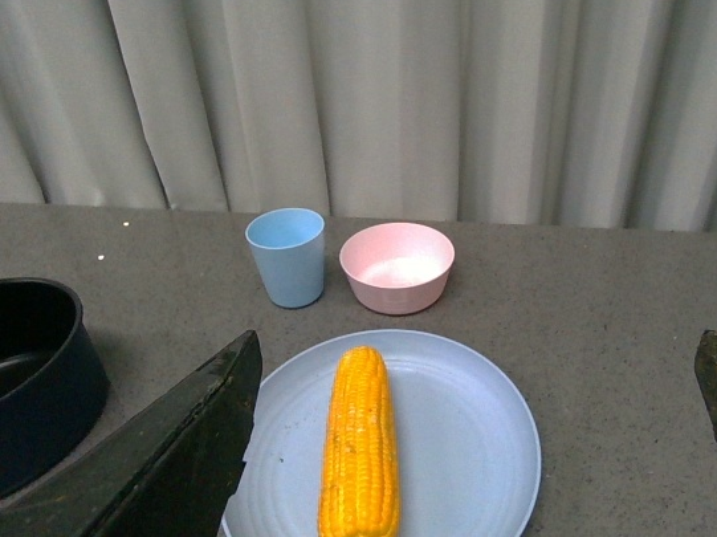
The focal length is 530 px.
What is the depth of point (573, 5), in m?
0.584
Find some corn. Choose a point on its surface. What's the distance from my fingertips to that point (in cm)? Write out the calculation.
Where the fingertips would meet: at (466, 343), depth ≈ 10.0 cm
Corn: at (361, 443), depth ≈ 34.6 cm
Forward = object depth - fingertip depth = 34.6 - 10.0 = 24.6 cm
Right of the fingertips ≈ -5.0 cm
Down from the fingertips ≈ 12.1 cm
Straight-line distance = sqrt(forward^2 + right^2 + down^2) = sqrt(24.6^2 + (-5.0)^2 + 12.1^2) = 27.9 cm
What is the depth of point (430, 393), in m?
0.438
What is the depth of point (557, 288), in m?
0.569
